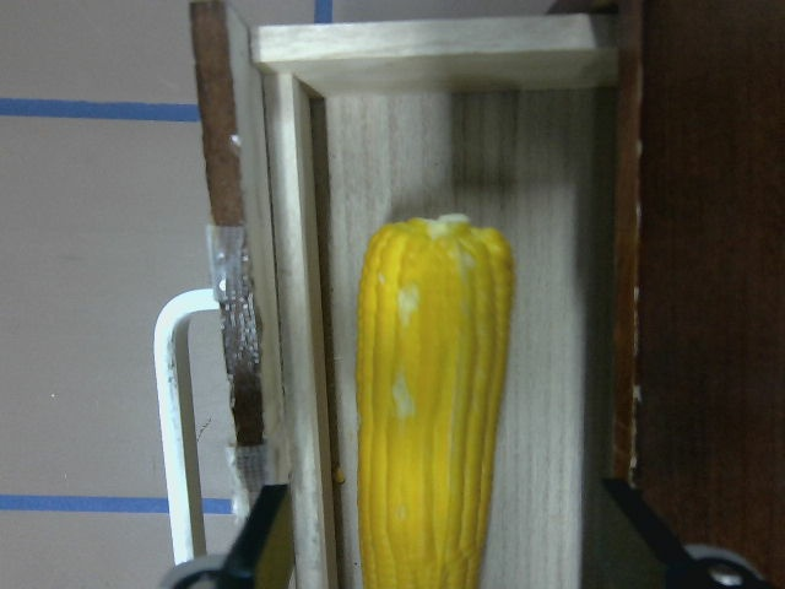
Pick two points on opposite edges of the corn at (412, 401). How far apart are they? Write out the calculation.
Real span ≈ 4.8 cm
Opposite edges: (357, 400), (498, 403)
Span in the image = √((498 - 357)² + (403 - 400)²) = 141 px
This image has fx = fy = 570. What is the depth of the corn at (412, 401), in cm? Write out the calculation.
Depth = focal length · real span / span in the image = 570 · 4.8 / 141 = 19.4 cm
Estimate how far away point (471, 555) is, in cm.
19.9
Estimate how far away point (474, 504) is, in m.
0.194
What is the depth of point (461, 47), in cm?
15.8
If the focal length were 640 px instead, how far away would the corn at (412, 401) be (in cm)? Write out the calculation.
Depth = focal length · real span / span in the image = 640 · 4.8 / 141 = 21.8 cm
